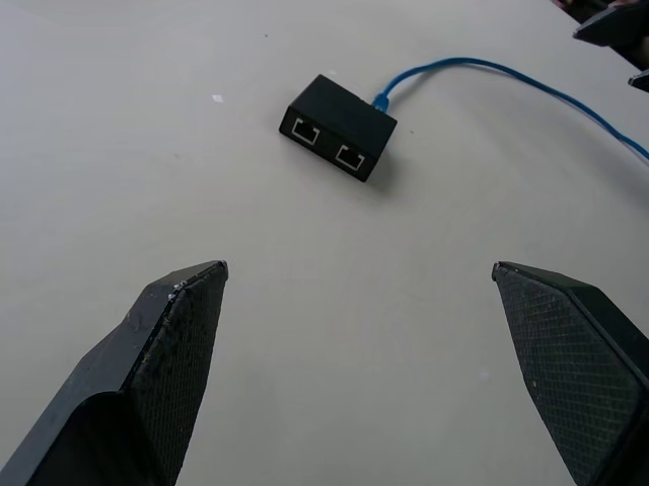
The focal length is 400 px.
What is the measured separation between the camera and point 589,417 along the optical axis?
0.065m

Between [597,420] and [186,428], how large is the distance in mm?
70

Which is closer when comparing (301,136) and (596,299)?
(596,299)

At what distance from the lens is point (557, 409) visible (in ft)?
0.242

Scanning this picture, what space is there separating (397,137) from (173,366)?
20.8 cm

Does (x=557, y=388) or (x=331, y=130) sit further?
(x=331, y=130)

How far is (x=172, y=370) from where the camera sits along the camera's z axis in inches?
2.67

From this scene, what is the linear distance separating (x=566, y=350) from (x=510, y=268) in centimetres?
2.6

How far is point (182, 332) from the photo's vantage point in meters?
0.071

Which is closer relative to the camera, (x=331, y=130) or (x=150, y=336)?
(x=150, y=336)

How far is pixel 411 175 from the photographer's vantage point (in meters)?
0.229

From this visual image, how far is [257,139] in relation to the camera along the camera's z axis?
20.1 cm

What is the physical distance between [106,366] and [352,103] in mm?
198

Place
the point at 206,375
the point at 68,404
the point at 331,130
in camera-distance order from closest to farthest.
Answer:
the point at 68,404 → the point at 206,375 → the point at 331,130

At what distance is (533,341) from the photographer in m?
0.083

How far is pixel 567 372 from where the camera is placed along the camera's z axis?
2.82 inches

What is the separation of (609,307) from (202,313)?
0.077 m

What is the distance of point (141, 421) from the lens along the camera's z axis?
2.33 inches

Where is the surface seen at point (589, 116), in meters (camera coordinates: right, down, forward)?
(0.253, -0.123, 0.377)

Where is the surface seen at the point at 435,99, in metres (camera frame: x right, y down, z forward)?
(0.079, -0.104, 0.285)

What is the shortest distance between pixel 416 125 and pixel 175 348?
22.8 centimetres

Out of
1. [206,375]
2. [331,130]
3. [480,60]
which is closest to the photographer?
[206,375]

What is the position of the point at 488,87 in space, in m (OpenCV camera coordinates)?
(0.136, -0.132, 0.331)
